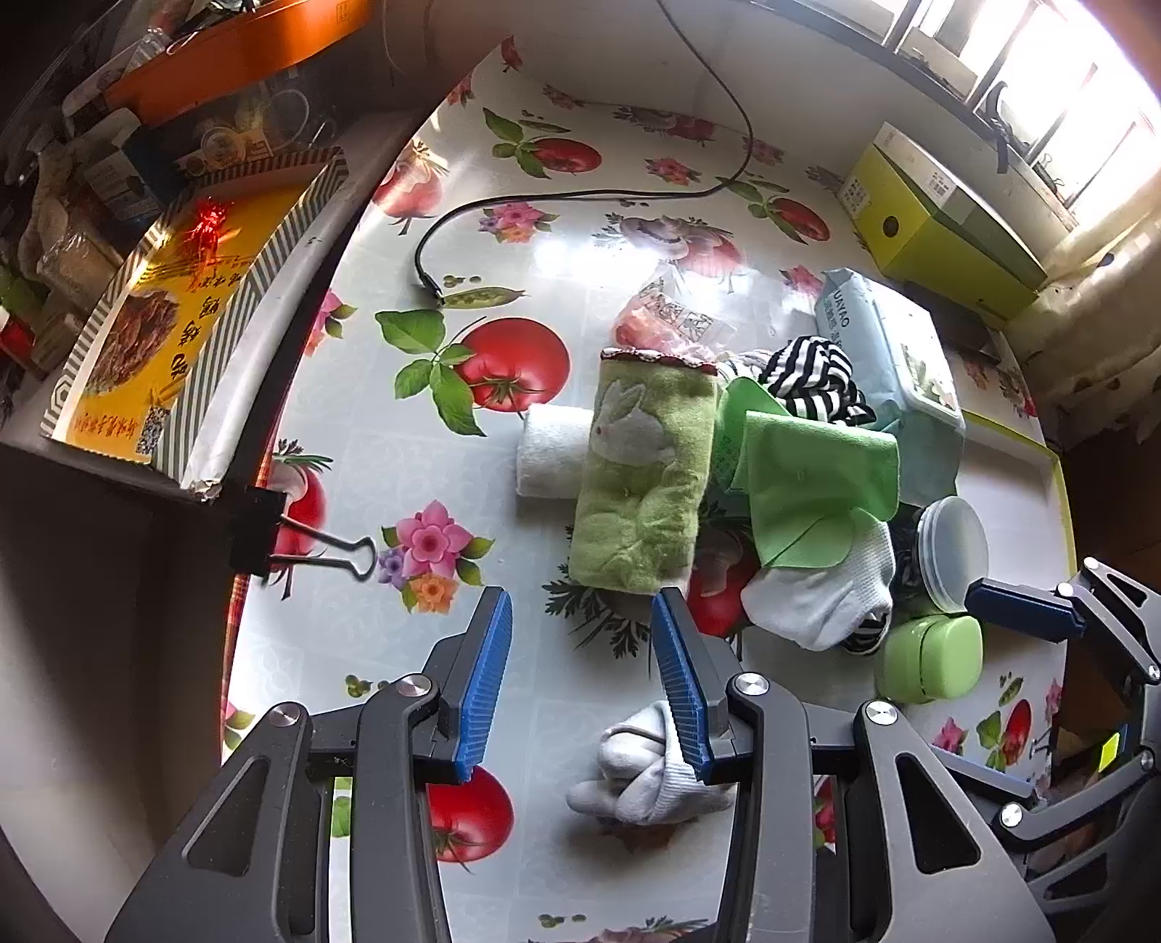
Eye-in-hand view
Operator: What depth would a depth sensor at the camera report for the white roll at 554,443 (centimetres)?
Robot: roughly 22.2 cm
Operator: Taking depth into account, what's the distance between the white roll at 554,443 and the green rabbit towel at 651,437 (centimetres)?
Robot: roughly 5.3 cm
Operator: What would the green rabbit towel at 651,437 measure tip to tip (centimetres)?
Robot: roughly 10.5 cm
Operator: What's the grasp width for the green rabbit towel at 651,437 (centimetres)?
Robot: roughly 5.6 cm
